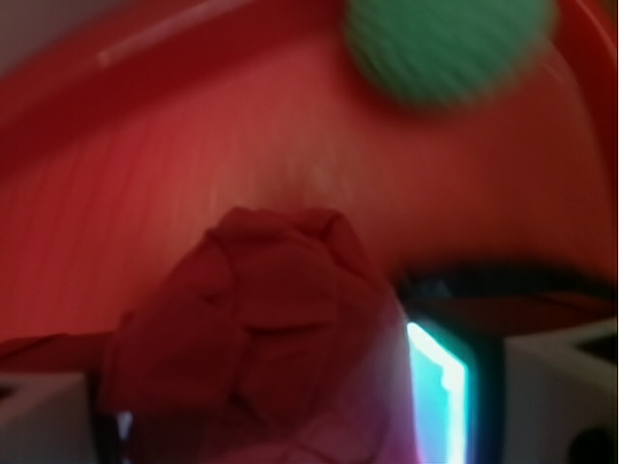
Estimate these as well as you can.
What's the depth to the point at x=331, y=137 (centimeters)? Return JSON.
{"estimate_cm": 9}
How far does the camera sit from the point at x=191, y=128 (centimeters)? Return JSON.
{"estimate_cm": 9}
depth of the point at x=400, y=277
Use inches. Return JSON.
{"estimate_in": 4}
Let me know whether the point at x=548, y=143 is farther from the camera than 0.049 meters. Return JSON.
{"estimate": true}
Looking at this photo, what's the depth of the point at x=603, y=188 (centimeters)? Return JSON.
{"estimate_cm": 9}
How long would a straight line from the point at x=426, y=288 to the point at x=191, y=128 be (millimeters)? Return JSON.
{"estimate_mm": 81}
